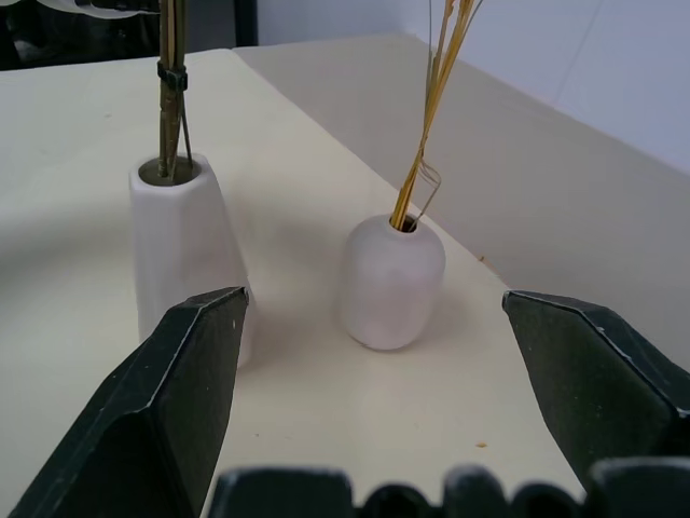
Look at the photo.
### How wide does the short round white ceramic vase near (394,269) measure? Roughly is fine. Spell it out.
Sixty-six millimetres.

### Tell me the distance from the camera to the short round white ceramic vase near (394,269). Roughly is fine. Spell it out.
Two hundred seventy-one millimetres.

